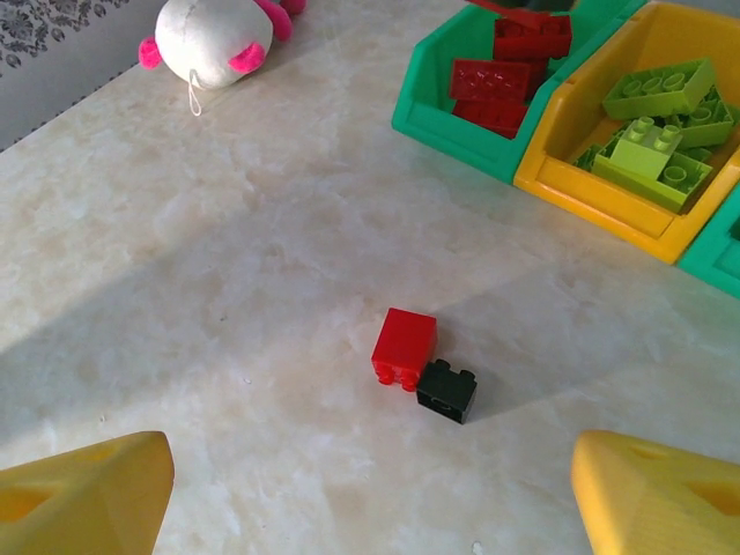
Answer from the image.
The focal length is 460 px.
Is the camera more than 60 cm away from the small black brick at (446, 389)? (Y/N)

N

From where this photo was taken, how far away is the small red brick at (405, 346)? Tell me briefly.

28.1 cm.

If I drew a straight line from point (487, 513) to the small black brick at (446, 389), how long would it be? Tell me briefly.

It comes to 7.2 cm.

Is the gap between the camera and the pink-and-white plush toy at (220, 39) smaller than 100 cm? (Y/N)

Y

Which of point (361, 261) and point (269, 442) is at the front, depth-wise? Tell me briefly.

Point (269, 442) is in front.

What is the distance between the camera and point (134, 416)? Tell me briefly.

Maybe 31.6 cm.

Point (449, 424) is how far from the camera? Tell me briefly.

The camera is 28.4 cm from point (449, 424).

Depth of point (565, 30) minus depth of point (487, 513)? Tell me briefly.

Just about 12.7 cm.

